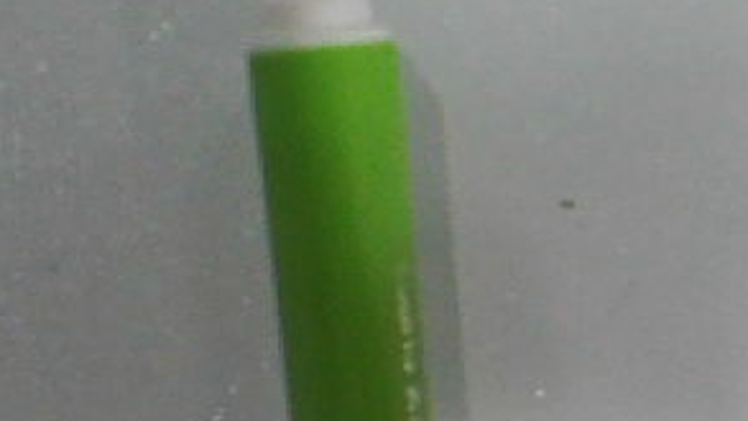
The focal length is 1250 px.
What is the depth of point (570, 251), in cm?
14.3
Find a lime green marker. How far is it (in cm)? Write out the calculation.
Pixel: (328, 75)
Edges: (291, 419), (428, 404)
Size in pixels = sqrt((428 - 291)^2 + (419 - 404)^2) = 138 px
Real size: about 1.4 cm
Depth = focal length * real size / size in pixels = 1250 * 1.4 / 138 = 12.7 cm
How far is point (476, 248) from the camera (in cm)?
14.3
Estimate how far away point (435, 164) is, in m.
0.142
